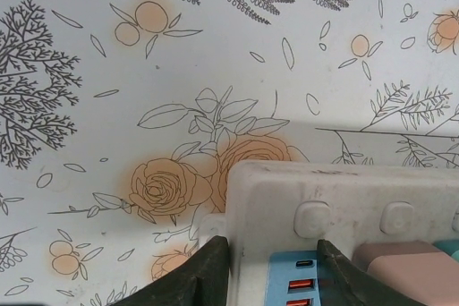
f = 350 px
What is the projected distance from the fingertips to the white power strip at <388, 187> along the approach direction?
0.8 inches.
how far left-right is the white power strip at <388, 187> relative to the hand
A: 2.0 inches to the left
B: 2.0 inches to the right
B
